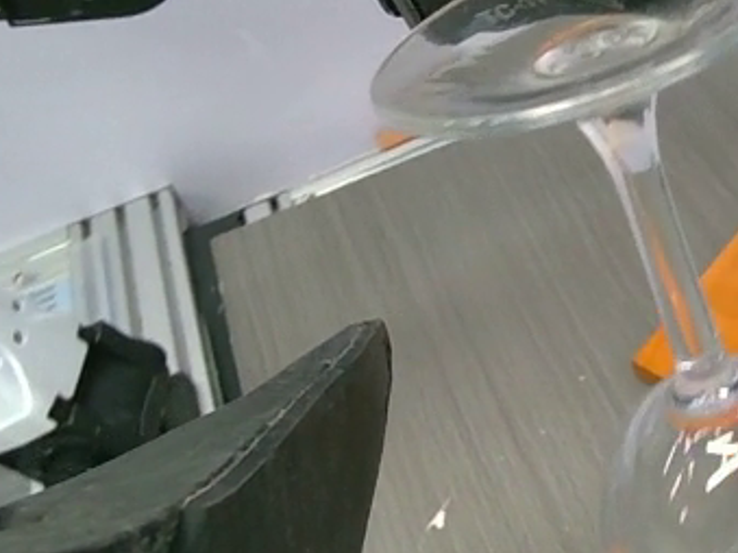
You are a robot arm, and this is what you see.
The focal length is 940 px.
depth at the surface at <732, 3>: 0.127 m.
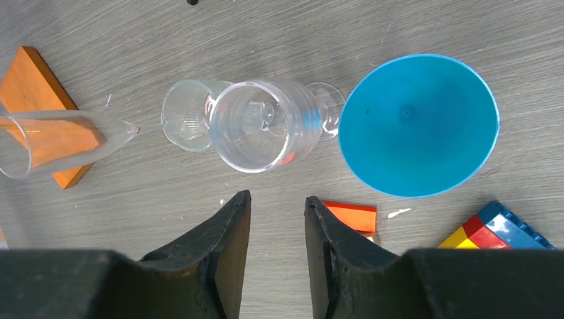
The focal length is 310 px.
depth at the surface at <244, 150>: 0.211 m.
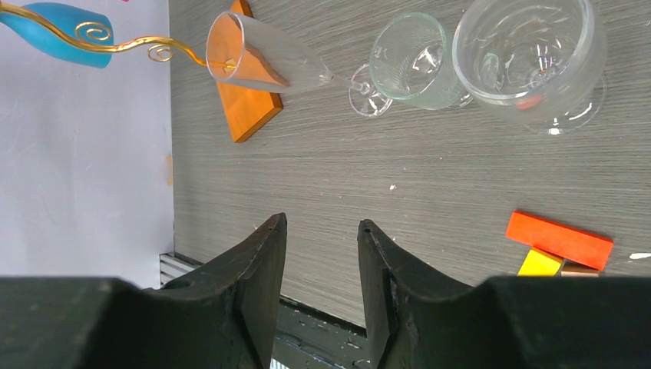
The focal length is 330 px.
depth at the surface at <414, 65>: 0.302 m.
